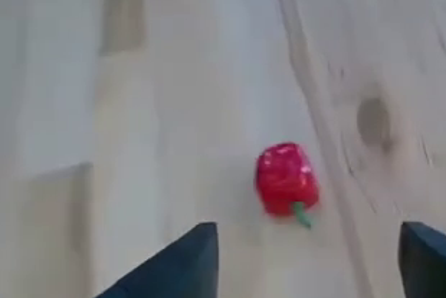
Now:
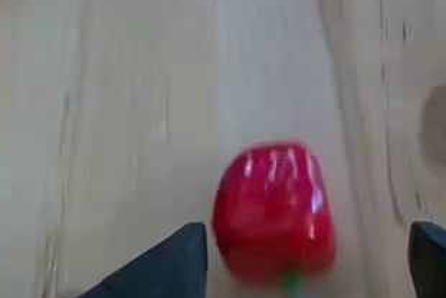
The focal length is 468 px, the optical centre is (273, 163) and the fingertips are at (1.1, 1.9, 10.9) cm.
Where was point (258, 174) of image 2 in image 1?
[273, 161]
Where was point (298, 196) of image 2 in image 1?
[295, 167]
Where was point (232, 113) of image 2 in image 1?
[252, 130]
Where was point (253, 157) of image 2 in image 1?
[269, 153]
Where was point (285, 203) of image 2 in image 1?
[289, 172]
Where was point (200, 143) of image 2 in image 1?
[235, 150]
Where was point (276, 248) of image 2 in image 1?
[288, 194]
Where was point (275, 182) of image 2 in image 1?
[283, 163]
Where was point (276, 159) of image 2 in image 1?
[282, 152]
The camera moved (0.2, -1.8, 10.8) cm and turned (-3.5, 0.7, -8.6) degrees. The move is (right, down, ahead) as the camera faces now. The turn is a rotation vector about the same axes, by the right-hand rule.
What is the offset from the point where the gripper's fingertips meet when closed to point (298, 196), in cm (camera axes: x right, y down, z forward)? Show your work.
Match in image 1: (295, 167)
Lens distortion: small
Without the rotation = (295, 167) rotated by (3.5, -0.7, 8.6) degrees = (291, 141)
Shift in y = 141 − 196 = -55 px
Pixels from centre = 141 − 163 = -22 px
Depth = (focal length × move down − pixels from centre × move ahead) ÷ shift = (468 × (-1.8) − (-22) × 10.8) ÷ (-55) = (-842.4 − (-237.6)) ÷ (-55) = -604.8 ÷ (-55) = 11.0 cm
Right of the camera = (x − centre x) × depth ÷ focal length = (298 − 273) × 11.0 ÷ 468 = 0.6 cm
Down from the camera = (y − centre y) × depth ÷ focal length = (196 − 163) × 11.0 ÷ 468 = 0.8 cm
From the fingertips = (right, down, depth) − fingertips = (0.6, 0.8, 11.0) − (1.1, 1.9, 10.9) = (-0.5, -1.1, 0.1) cm
If I closed now, would that point be between the fingertips? yes
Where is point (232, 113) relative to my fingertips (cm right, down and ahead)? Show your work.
Match in image 1: (252, 130)
Lens distortion: small
Without the rotation = (252, 130) rotated by (3.5, -0.7, 8.6) degrees = (253, 98)
Shift in x = 253 − 232 = 21 px
Pixels from centre = 253 − 273 = -20 px
Depth = (focal length × move right − pixels from centre × move ahead) ÷ shift = (468 × 0.2 − (-20) × 10.8) ÷ 21 = (93.6 − (-216)) ÷ 21 = 309.6 ÷ 21 = 14.7 cm
Right of the camera = (x − centre x) × depth ÷ focal length = (232 − 273) × 14.7 ÷ 468 = -1.3 cm
Down from the camera = (y − centre y) × depth ÷ focal length = (113 − 163) × 14.7 ÷ 468 = -1.6 cm
From the fingertips = (right, down, depth) − fingertips = (-1.3, -1.6, 14.7) − (1.1, 1.9, 10.9) = (-2.4, -3.5, 3.8) cm
If I closed now, would that point be between the fingertips? no
